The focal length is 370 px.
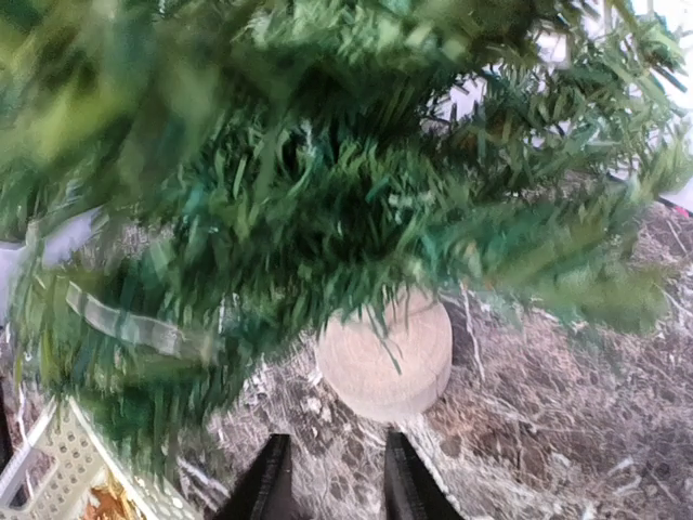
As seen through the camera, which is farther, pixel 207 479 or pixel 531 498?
pixel 207 479

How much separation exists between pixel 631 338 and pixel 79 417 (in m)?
0.439

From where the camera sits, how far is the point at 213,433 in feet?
0.907

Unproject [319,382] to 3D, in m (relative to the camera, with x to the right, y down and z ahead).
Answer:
(-0.013, 0.097, 0.285)

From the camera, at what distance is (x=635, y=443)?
184 mm

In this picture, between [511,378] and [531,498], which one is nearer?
[531,498]

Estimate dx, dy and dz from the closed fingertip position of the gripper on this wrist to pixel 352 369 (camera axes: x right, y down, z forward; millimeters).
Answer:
(10, 19, 141)

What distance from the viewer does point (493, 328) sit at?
0.275 m

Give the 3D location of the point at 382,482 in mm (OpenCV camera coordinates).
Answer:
(31, 149, 219)

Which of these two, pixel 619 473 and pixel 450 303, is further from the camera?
pixel 450 303

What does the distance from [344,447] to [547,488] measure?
149mm

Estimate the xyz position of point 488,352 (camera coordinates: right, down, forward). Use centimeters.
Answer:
(11.8, 7.1, 26.5)

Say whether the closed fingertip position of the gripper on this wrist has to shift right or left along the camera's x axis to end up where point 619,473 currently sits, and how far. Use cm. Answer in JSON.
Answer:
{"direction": "right", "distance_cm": 19.7}

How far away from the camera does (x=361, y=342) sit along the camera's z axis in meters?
0.244

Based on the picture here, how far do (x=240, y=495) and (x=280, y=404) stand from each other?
0.754 ft

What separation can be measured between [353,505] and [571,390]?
17.8cm

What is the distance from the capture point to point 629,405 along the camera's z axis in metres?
0.202

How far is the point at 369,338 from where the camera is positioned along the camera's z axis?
244mm

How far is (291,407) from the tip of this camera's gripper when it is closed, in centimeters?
19.8

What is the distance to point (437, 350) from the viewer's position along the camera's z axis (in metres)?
0.229

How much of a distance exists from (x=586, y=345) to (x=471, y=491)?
0.143 m

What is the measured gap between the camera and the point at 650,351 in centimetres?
21.9

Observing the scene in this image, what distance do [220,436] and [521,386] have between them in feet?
0.790

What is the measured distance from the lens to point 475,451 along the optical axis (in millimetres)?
222
